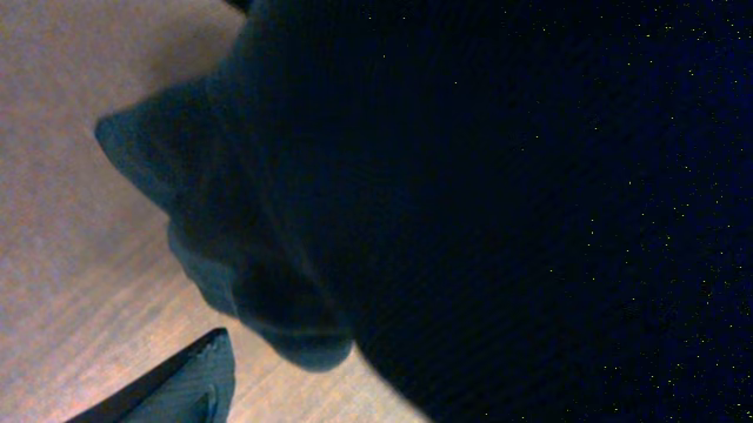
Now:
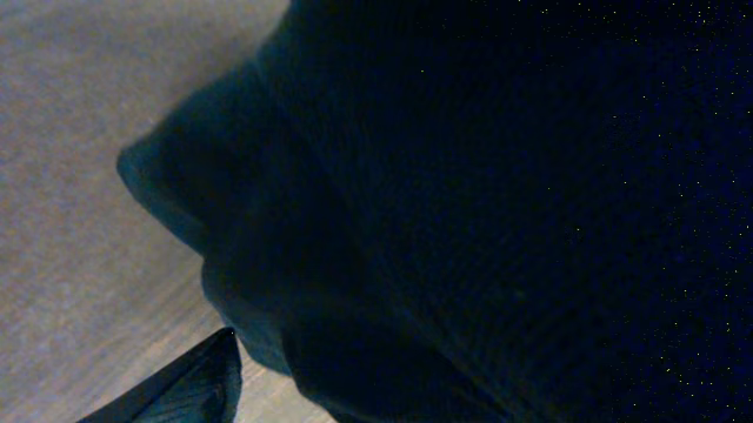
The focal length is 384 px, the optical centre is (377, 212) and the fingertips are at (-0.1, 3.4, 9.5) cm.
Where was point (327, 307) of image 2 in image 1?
[261, 251]
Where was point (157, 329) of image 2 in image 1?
[125, 277]
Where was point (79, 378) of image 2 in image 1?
[55, 319]
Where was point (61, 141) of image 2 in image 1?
[25, 108]
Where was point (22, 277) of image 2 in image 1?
out of view
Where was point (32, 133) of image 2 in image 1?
out of view
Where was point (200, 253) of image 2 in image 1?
[165, 211]
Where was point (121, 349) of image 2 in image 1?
[93, 294]
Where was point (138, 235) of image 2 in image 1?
[104, 195]
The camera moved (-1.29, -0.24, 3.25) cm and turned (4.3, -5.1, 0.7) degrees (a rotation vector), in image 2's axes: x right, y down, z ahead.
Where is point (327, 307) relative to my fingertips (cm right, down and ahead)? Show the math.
In image 1: (261, 251)
Lens distortion: small
With the camera's turn undone = (261, 251) rotated by (-4.3, 5.1, -0.7) degrees = (297, 280)
Parallax in x = 297 − 327 = -30 px
Pixels from centre = 297 − 377 = -80 px
Depth = (focal length × move right − pixels from centre × move ahead) / parallax = (384 × (-1.29) − (-80) × 3.25) / (-30) = (-495.36 − (-260)) / (-30) = -235.36 / (-30) = 7.8 cm
Right of the camera = (x − centre x) × depth / focal length = (327 − 377) × 7.8 / 384 = -1.0 cm
Down from the camera = (y − centre y) × depth / focal length = (307 − 212) × 7.8 / 384 = 1.9 cm
Offset = (right, down, depth) − fingertips = (-1.0, 1.9, 7.8) − (-0.1, 3.4, 9.5) = (-0.9, -1.5, -1.7) cm
Between the fingers? no
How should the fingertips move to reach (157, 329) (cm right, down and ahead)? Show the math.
In image 1: (125, 277)
Lens distortion: small
With the camera's turn undone = (125, 277) rotated by (-4.3, 5.1, -0.7) degrees = (169, 306)
Parallax in y = 306 − 329 = -23 px
Pixels from centre = 306 − 212 = 94 px
Depth = (focal length × move down − pixels from centre × move ahead) / parallax = (384 × (-0.24) − 94 × 3.25) / (-23) = (-92.16 − 305.5) / (-23) = -397.66 / (-23) = 17.3 cm
Right of the camera ≈ -10.1 cm
Down from the camera ≈ 5.4 cm
Offset = (right, down, depth) − fingertips = (-10.1, 5.4, 17.3) − (-0.1, 3.4, 9.5) = (-10.0, 2.0, 7.8) cm
Between the fingers? no
